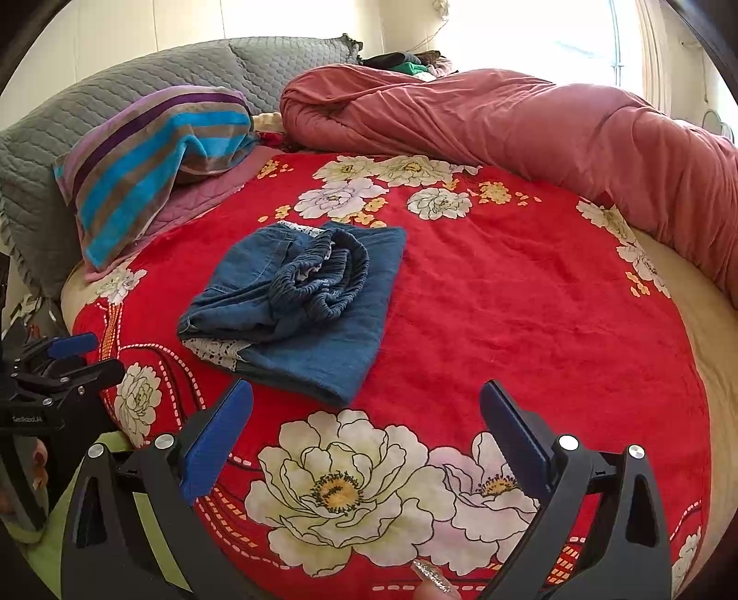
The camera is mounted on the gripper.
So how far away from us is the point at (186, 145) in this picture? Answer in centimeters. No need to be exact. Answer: 47 cm
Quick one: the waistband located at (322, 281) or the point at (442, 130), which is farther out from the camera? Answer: the point at (442, 130)
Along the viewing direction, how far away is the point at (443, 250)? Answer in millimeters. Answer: 339 mm
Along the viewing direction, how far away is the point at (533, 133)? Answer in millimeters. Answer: 423 mm
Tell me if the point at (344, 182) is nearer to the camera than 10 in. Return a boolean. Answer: false
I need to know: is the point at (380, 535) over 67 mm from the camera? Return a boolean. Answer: true
